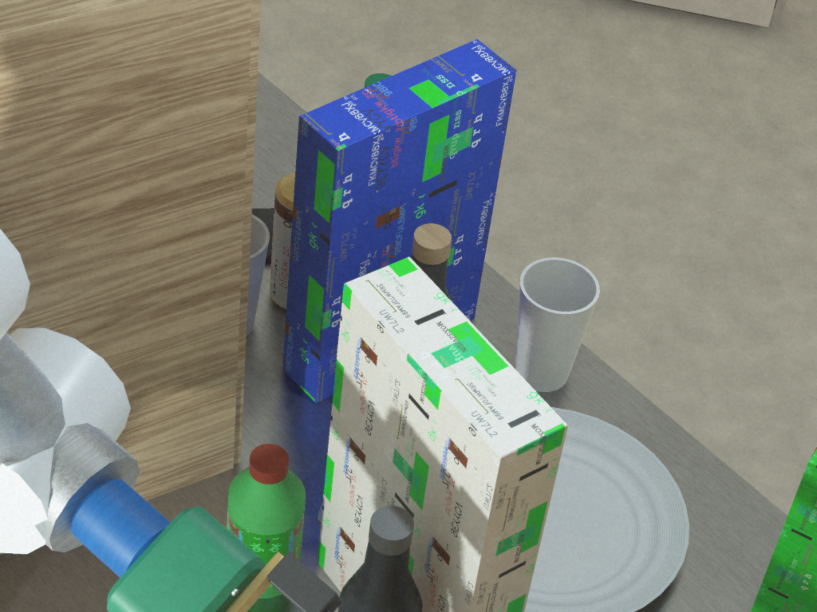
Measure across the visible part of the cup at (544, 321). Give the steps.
Physical size ≈ 6.2 cm
Edges: (518, 312), (583, 336)
Size in the image = √((583 - 518)² + (336 - 312)²) = 69 px
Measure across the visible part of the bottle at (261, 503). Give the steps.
Physical size ≈ 5.8 cm
Edges: (228, 502), (304, 506)
Size in the image = √((304 - 228)² + (506 - 502)²) = 76 px
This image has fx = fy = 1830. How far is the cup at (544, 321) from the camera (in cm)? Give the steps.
Depth = focal length × physical size / size in the image = 1830 × 6.2 / 69 = 164.4 cm
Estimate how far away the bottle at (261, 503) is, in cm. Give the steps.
Depth = focal length × physical size / size in the image = 1830 × 5.8 / 76 = 139.7 cm
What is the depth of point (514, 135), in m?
3.093
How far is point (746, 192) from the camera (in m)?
3.044
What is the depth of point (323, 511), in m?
1.456
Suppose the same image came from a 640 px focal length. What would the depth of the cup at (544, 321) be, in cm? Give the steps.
Depth = focal length × physical size / size in the image = 640 × 6.2 / 69 = 57.5 cm
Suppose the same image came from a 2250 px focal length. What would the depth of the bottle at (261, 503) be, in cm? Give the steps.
Depth = focal length × physical size / size in the image = 2250 × 5.8 / 76 = 171.7 cm
